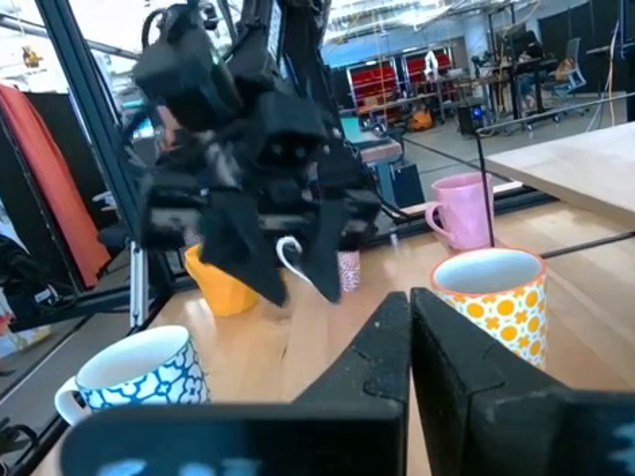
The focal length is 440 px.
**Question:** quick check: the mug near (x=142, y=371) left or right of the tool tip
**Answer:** left

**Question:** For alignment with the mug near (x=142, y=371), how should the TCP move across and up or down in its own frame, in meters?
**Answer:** left by 0.170m, down by 0.144m

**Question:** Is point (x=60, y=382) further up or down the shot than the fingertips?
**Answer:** down

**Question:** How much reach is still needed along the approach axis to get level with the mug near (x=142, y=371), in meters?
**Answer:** approx. 0.169m

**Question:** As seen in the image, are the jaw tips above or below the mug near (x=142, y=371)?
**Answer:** above

